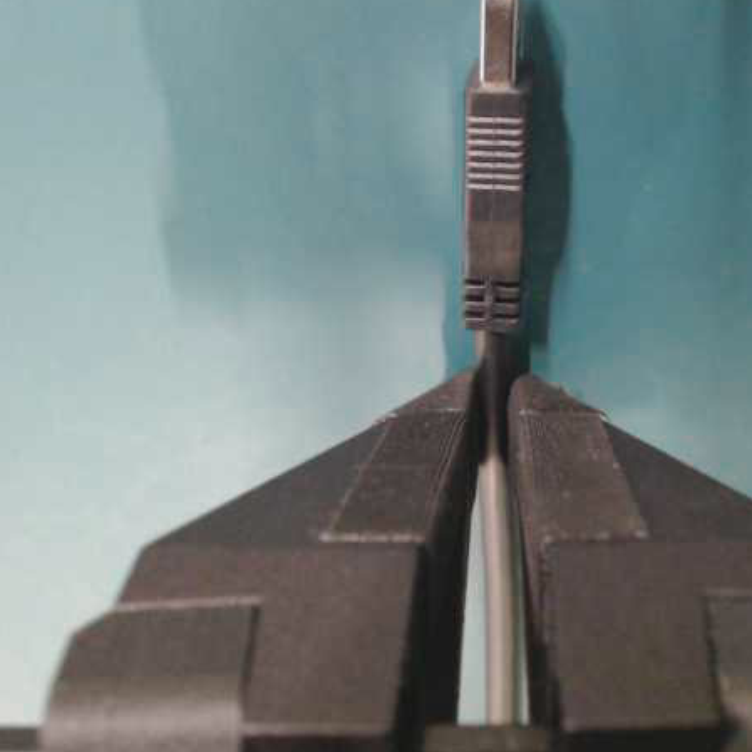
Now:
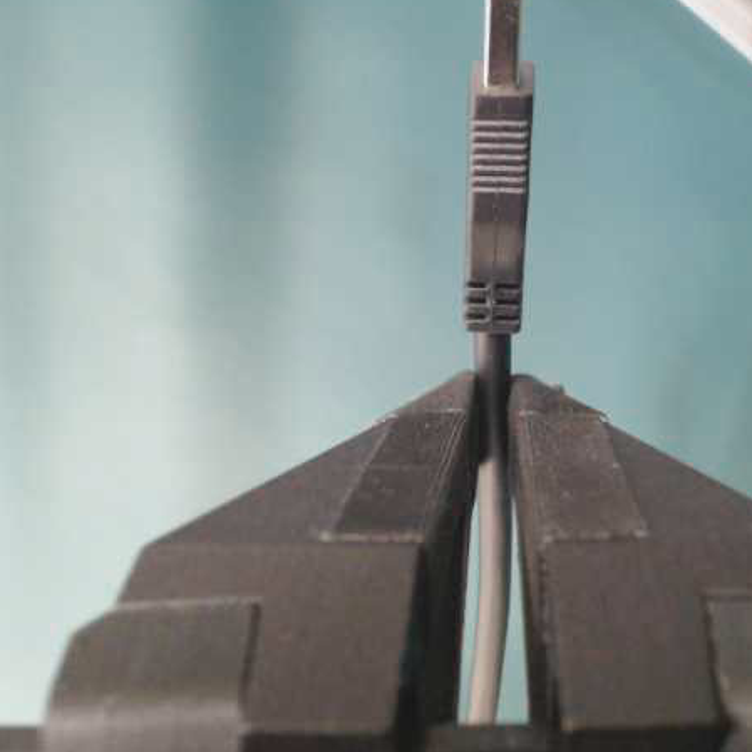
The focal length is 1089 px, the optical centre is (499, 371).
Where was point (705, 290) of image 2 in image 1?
out of view
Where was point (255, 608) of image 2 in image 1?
on the gripper
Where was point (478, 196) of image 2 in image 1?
moved
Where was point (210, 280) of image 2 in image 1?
out of view
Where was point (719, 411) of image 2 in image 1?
out of view
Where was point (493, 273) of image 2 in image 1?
moved
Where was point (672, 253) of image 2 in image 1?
out of view
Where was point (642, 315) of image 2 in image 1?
out of view
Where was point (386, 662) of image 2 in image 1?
on the gripper
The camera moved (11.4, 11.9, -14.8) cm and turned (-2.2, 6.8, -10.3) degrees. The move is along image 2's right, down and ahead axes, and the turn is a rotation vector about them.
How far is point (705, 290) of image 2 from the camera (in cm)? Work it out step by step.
In image 1: out of view, so can't triangulate
Estimated depth ≈ 35.8 cm
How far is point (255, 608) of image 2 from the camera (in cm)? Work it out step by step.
In image 1: it moves with the camera, so can't triangulate
Estimated depth ≈ 7.5 cm
